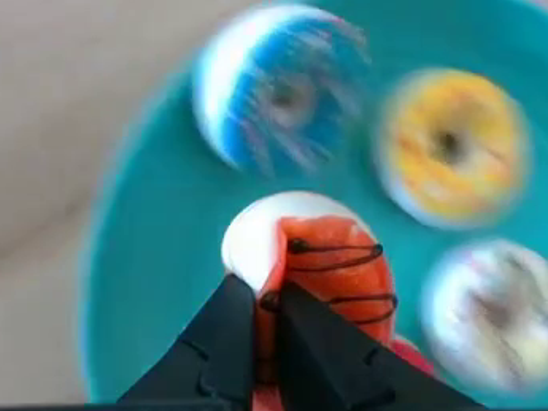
Please verify whether the lens is less than 9 cm from the bluish donut at column 280, row 88.
A. Yes
B. No
-> B.
Work out how far the small red donut at column 312, row 289 is from the camera's viewpoint.
A. 15.3 cm
B. 4.7 cm
C. 10.3 cm
D. 7.0 cm
-> C.
Could you figure out which of the surface at column 113, row 332 and the surface at column 342, row 353 is farther away?
A. the surface at column 342, row 353
B. the surface at column 113, row 332
-> B.
Say the depth of the surface at column 323, row 108.
A. 17.7 cm
B. 8.8 cm
-> A.
So which is further, the surface at column 266, row 115 or the surface at column 436, row 56?
A. the surface at column 436, row 56
B. the surface at column 266, row 115
-> A.
how far is the small red donut at column 312, row 289 from the bluish donut at column 280, row 88 in real life
A. 29.6 cm
B. 19.0 cm
C. 7.9 cm
D. 12.2 cm
-> C.
